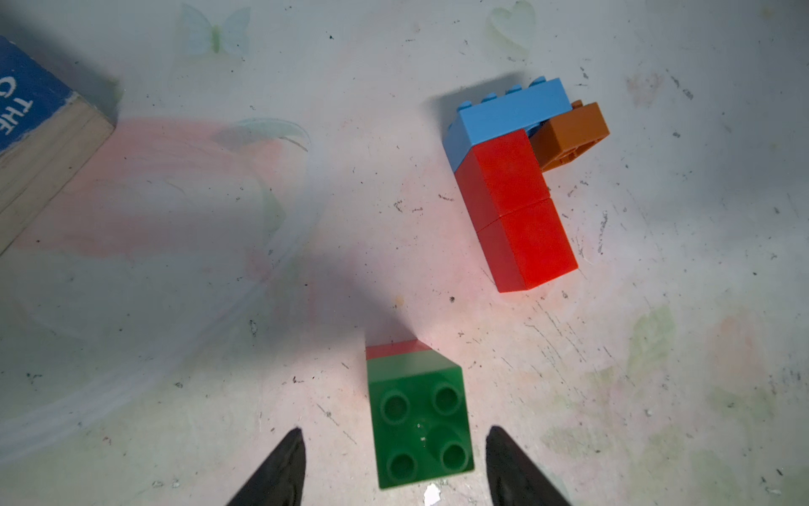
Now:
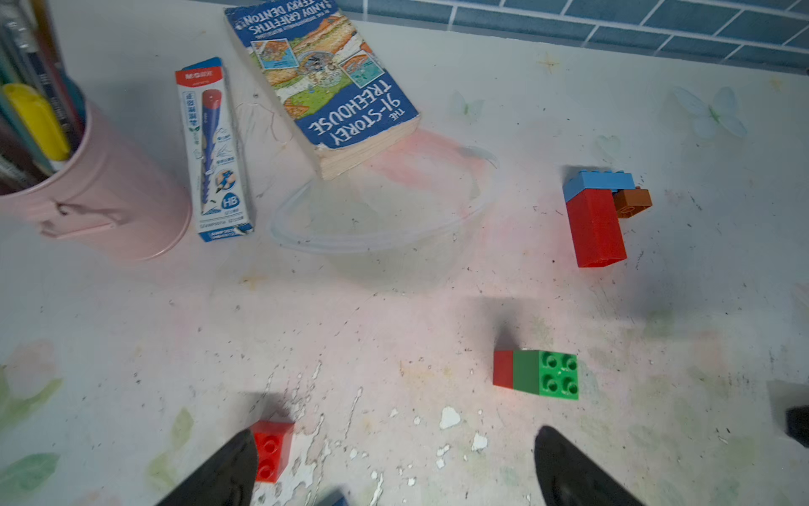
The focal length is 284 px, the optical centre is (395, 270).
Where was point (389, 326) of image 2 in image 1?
out of view
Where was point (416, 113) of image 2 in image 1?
[68, 93]
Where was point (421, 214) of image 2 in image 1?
[174, 307]
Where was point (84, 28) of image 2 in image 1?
out of view
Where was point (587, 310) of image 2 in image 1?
[528, 366]
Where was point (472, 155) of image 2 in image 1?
[251, 140]
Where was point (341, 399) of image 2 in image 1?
out of view
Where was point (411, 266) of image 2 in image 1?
[177, 422]
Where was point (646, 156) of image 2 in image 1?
[585, 25]
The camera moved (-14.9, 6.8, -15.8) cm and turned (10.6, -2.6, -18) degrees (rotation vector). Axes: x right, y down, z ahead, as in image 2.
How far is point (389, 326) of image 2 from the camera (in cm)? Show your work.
Same point in image 1: out of view, so can't triangulate
Depth by eye ~ 28.7 cm
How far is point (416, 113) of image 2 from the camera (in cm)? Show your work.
Same point in image 1: (68, 93)
Lens distortion: small, but non-square pixels can throw off triangulation
Depth by eye ~ 32.0 cm
